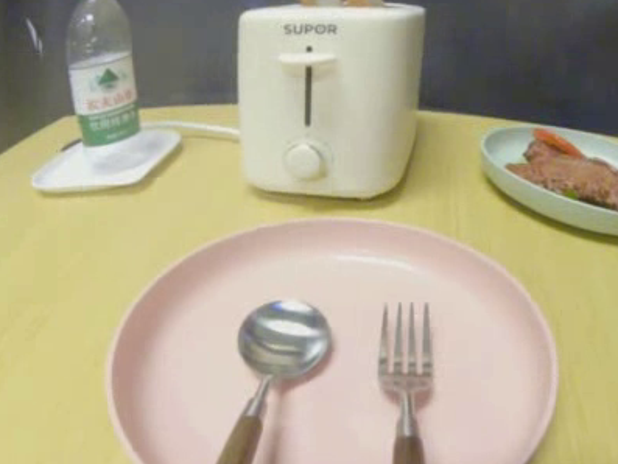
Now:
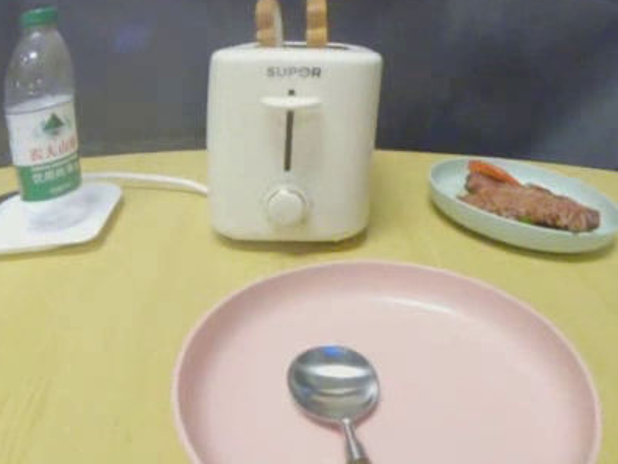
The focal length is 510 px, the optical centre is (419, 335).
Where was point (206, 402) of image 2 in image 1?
[154, 347]
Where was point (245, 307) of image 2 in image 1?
[222, 255]
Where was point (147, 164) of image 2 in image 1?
[210, 115]
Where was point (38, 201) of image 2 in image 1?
[100, 146]
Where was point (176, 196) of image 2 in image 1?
[228, 146]
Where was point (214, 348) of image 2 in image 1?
[184, 292]
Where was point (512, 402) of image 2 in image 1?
[466, 387]
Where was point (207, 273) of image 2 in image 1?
[227, 220]
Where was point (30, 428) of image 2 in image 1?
[21, 348]
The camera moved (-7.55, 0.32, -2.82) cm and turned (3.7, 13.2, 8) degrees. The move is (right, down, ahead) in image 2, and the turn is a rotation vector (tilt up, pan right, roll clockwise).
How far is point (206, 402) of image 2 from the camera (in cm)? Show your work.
Same point in image 1: (154, 347)
Lens distortion: too large to triangulate
Depth by eye ≈ 21.8 cm
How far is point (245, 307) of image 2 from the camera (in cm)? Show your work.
Same point in image 1: (222, 255)
Lens distortion: too large to triangulate
Depth by eye ≈ 26.8 cm
